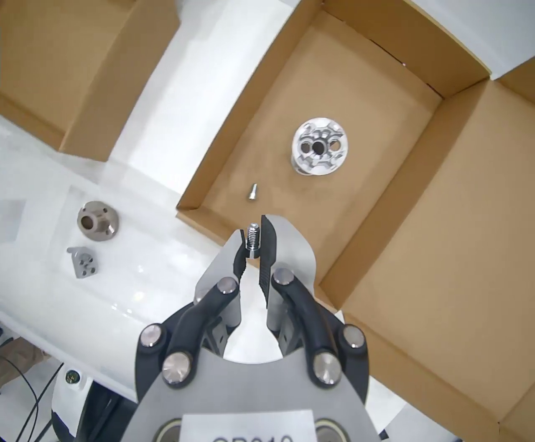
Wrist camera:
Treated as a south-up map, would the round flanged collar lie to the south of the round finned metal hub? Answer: no
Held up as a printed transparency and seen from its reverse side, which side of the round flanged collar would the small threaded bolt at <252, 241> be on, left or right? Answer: left
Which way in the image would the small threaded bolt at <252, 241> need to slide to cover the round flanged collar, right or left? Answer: left
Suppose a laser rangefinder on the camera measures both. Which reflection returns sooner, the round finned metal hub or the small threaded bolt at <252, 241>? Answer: the small threaded bolt
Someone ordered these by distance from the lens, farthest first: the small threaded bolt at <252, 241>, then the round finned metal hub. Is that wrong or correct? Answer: wrong
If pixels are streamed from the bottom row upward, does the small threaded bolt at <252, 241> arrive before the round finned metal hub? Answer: yes
